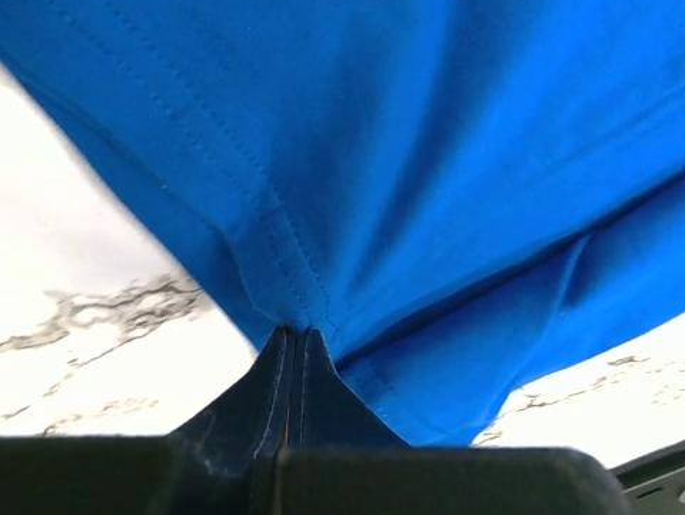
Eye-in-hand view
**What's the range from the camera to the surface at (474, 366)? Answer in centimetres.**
Approx. 18.5 cm.

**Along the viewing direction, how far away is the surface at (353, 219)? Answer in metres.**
Approx. 0.142 m.

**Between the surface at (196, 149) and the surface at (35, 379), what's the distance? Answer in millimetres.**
Approx. 91 mm.

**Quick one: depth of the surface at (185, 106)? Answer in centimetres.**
Approx. 11.8 cm.

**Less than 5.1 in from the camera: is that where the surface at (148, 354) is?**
No.

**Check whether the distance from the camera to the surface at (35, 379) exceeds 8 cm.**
Yes.

